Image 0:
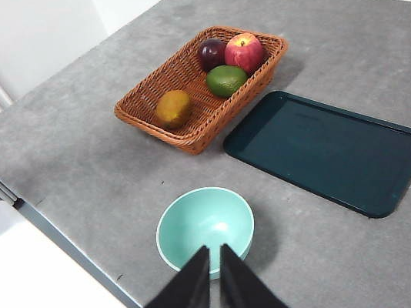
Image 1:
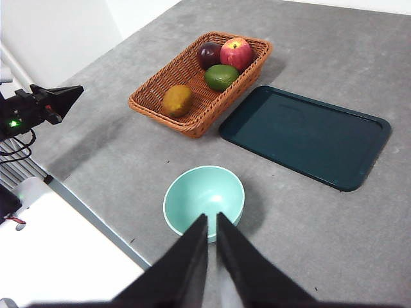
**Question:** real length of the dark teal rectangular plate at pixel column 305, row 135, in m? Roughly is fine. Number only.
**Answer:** 0.27

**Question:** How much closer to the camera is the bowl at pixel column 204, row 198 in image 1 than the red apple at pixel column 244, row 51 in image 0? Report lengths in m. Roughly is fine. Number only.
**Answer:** 0.13

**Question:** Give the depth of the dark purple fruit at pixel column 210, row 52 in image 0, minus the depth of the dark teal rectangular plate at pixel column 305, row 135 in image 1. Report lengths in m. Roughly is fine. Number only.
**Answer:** 0.12

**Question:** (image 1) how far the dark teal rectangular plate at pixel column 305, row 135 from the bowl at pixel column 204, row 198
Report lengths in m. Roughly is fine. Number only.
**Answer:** 0.21

